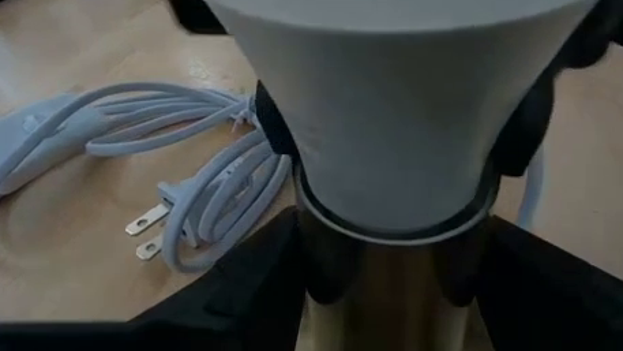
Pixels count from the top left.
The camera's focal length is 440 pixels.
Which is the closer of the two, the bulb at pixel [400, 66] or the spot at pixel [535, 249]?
the bulb at pixel [400, 66]
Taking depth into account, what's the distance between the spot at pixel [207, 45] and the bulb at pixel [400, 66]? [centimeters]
28.5 centimetres
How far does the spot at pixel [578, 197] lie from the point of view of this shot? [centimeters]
16.7 centimetres
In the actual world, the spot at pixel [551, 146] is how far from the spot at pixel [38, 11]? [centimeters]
41.9 centimetres
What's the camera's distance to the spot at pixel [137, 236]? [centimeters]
17.6 centimetres
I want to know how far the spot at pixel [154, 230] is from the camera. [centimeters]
17.7 centimetres
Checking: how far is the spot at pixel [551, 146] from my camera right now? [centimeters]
19.3 centimetres
